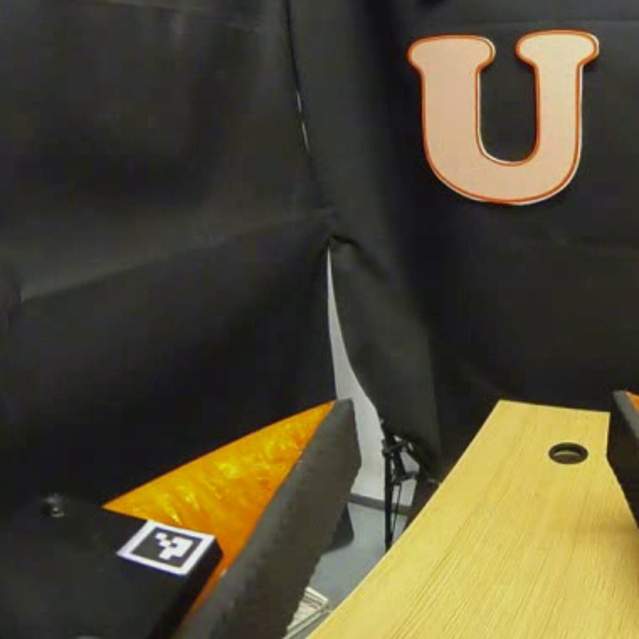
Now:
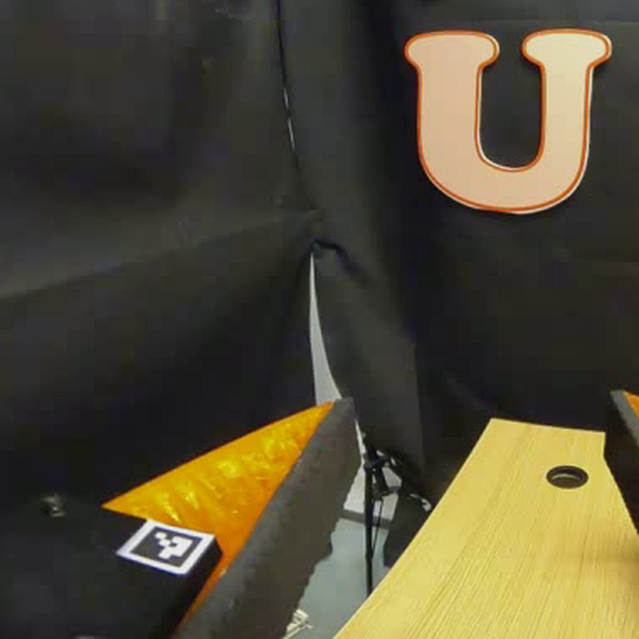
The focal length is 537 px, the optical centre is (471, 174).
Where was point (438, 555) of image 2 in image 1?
[443, 523]
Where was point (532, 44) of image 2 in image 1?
[525, 45]
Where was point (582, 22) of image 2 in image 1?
[572, 23]
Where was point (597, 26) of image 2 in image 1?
[586, 25]
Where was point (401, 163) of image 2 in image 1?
[408, 161]
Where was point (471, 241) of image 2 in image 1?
[476, 231]
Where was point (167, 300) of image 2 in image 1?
[194, 292]
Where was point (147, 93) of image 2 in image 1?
[169, 104]
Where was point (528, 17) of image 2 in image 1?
[522, 20]
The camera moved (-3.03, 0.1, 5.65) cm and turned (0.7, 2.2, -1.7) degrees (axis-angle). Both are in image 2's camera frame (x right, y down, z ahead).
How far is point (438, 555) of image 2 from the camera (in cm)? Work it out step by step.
Same point in image 1: (443, 523)
Lens distortion: too large to triangulate
Depth by eye ≈ 44.9 cm
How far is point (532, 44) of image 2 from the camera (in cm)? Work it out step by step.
Same point in image 1: (525, 45)
Lens distortion: too large to triangulate
Depth by eye ≈ 77.9 cm
